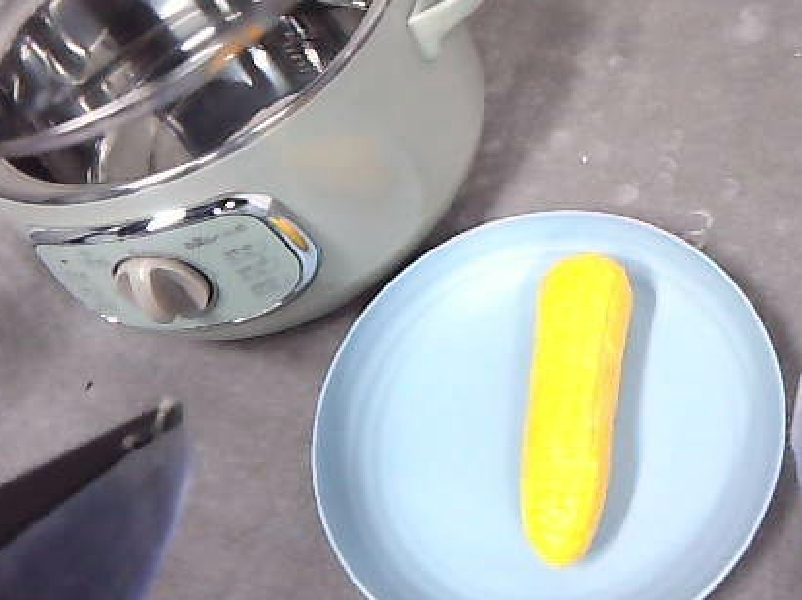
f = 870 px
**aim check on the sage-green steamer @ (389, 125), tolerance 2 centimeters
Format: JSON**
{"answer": false}

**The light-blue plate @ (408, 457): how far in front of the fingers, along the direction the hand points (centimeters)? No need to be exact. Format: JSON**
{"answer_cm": 21}

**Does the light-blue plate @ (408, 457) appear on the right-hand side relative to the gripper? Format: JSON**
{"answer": false}

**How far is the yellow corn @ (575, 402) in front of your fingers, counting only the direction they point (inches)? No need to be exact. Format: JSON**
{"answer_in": 8}

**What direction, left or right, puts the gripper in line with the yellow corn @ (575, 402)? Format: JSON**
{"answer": "right"}

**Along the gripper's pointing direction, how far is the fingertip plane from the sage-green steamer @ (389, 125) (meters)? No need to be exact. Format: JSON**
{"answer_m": 0.26}

